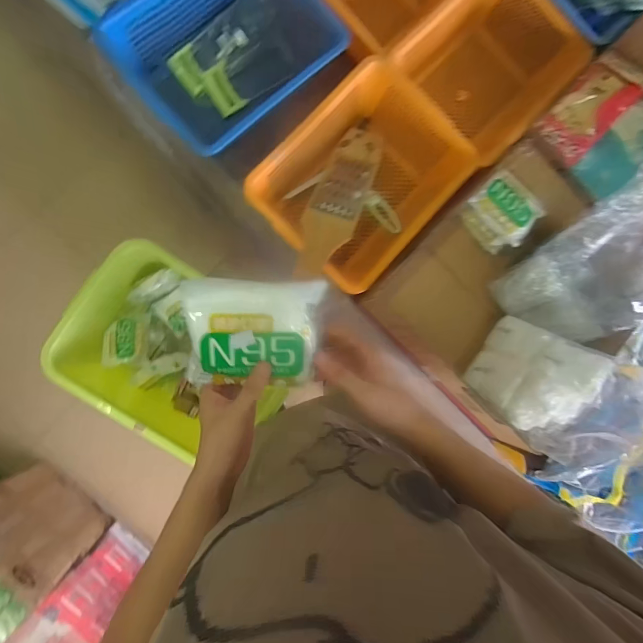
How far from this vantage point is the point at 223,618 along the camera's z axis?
25.2cm

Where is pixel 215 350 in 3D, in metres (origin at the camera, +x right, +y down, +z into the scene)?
(-0.110, 0.030, 0.389)

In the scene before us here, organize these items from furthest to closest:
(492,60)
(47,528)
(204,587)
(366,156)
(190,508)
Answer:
1. (47,528)
2. (492,60)
3. (366,156)
4. (190,508)
5. (204,587)

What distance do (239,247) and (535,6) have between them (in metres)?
0.979

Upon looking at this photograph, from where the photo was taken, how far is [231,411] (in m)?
0.397

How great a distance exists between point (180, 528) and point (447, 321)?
0.670 meters

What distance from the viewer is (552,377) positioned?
0.652 metres

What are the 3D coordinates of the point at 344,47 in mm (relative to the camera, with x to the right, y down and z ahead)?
(43, -506, 687)

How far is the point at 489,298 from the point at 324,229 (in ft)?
1.374

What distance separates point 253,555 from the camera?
0.971 ft

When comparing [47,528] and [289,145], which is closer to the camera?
[289,145]

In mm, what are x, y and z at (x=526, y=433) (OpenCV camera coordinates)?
(362, 198, 658)

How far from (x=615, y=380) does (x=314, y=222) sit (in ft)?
1.929

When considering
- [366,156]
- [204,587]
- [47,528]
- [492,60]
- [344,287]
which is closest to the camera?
[204,587]

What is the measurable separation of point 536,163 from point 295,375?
67.2 cm

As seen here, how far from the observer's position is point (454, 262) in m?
0.815

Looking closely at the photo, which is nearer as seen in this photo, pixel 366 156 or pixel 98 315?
pixel 366 156

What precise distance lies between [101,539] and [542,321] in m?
1.470

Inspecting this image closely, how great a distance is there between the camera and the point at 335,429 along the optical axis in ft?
1.701

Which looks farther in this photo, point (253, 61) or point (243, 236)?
point (243, 236)

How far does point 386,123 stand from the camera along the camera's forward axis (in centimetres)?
75.3

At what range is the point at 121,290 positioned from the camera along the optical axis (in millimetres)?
902

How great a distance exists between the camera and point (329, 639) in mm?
216
